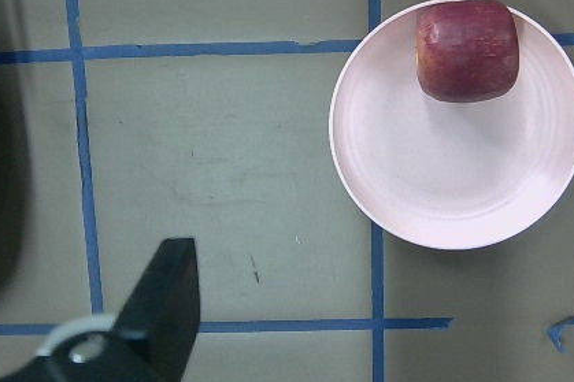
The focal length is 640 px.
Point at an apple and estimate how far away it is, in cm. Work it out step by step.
Position in the image: (466, 39)
Edge pixels: (467, 0), (467, 102)
Span in the image = 102 - 0 = 102 px
Real span ≈ 7.1 cm
Depth = focal length · real span / span in the image = 640 · 7.1 / 102 = 44.5 cm
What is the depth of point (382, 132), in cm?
51.5
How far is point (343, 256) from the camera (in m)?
0.54
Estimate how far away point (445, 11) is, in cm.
44.9
